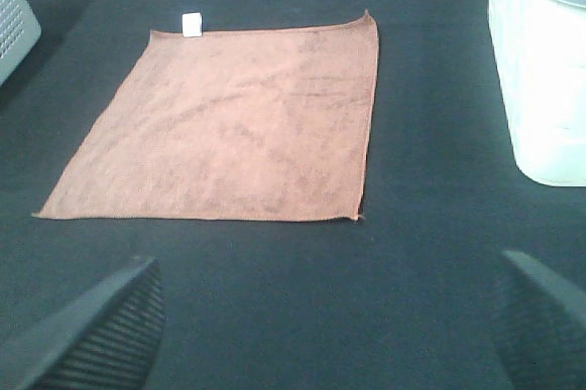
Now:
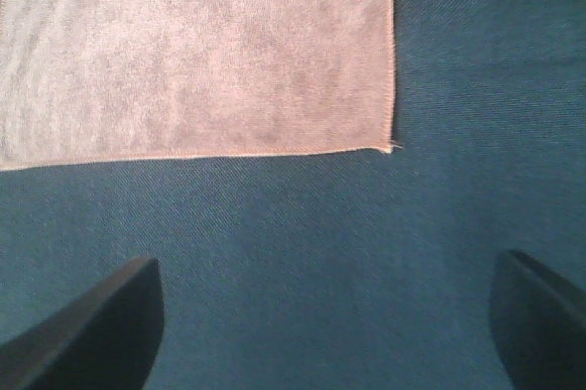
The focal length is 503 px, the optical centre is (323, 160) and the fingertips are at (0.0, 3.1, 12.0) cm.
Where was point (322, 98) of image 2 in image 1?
[315, 192]
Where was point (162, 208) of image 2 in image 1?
[180, 251]
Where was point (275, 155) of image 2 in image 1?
[276, 220]
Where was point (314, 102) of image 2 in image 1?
[309, 193]
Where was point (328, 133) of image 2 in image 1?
[315, 211]
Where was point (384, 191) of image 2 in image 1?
[350, 247]
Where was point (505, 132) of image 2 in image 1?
[432, 221]
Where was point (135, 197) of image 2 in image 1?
[161, 242]
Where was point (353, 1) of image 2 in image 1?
[343, 146]
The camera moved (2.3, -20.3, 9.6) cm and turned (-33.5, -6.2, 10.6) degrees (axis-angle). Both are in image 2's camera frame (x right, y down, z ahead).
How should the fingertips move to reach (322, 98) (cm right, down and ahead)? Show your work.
In image 1: (315, 192)
Lens distortion: small
With the camera's turn undone = (315, 192) rotated by (33.5, 6.2, -10.6) degrees = (350, -132)
Disparity in y = -132 − 98 = -230 px
Pixels from centre = -132 − 160 = -292 px
Depth = (focal length × move down − pixels from centre × move ahead) ÷ disparity = (503 × (-20.3) − (-292) × 9.6) ÷ (-230) = (-10210.9 − (-2803.2)) ÷ (-230) = -7407.7 ÷ (-230) = 32.2 cm
Right of the camera = (x − centre x) × depth ÷ focal length = (322 − 323) × 32.2 ÷ 503 = -0.1 cm
Down from the camera = (y − centre y) × depth ÷ focal length = (98 − 160) × 32.2 ÷ 503 = -4.0 cm
Offset = (right, down, depth) − fingertips = (-0.1, -4.0, 32.2) − (0.0, 3.1, 12.0) = (-0.1, -7.1, 20.2) cm
Between the fingers? no
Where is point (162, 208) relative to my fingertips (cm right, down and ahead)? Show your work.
In image 1: (180, 251)
Lens distortion: small
With the camera's turn undone = (180, 251) rotated by (33.5, 6.2, -10.6) degrees = (223, -31)
Disparity in y = -31 − 208 = -239 px
Pixels from centre = -31 − 160 = -191 px
Depth = (focal length × move down − pixels from centre × move ahead) ÷ disparity = (503 × (-20.3) − (-191) × 9.6) ÷ (-239) = (-10210.9 − (-1833.6)) ÷ (-239) = -8377.3 ÷ (-239) = 35.1 cm
Right of the camera = (x − centre x) × depth ÷ focal length = (162 − 323) × 35.1 ÷ 503 = -11.2 cm
Down from the camera = (y − centre y) × depth ÷ focal length = (208 − 160) × 35.1 ÷ 503 = 3.3 cm
Offset = (right, down, depth) − fingertips = (-11.2, 3.3, 35.1) − (0.0, 3.1, 12.0) = (-11.2, 0.2, 23.1) cm
Between the fingers? no
